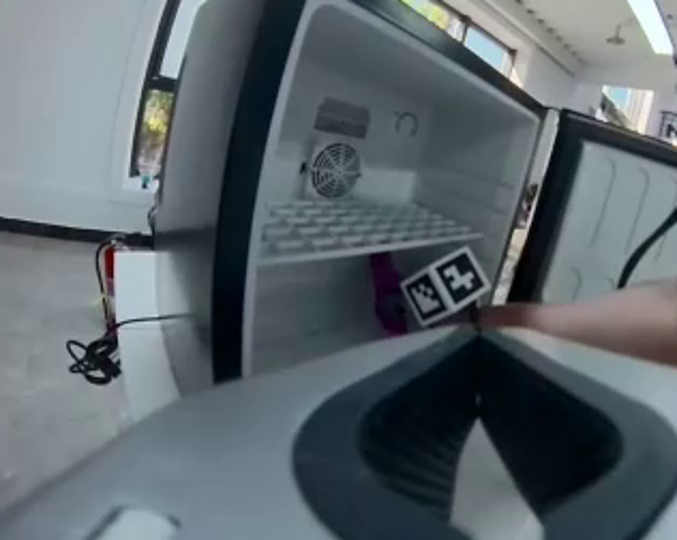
In this image, the depth of the surface at column 530, row 35 is roughly 2382 mm.
The z-distance from the camera to the surface at column 613, row 159 is 306 mm.
The surface at column 613, row 275 has a depth from the camera of 362 mm.
Comparing the surface at column 322, row 301 and the surface at column 288, row 215, the more distant object is the surface at column 322, row 301.
The estimated distance from the surface at column 427, row 3 to the surface at column 549, row 226 is 3130 mm.
From the lens, the surface at column 427, row 3 is about 2287 mm away.
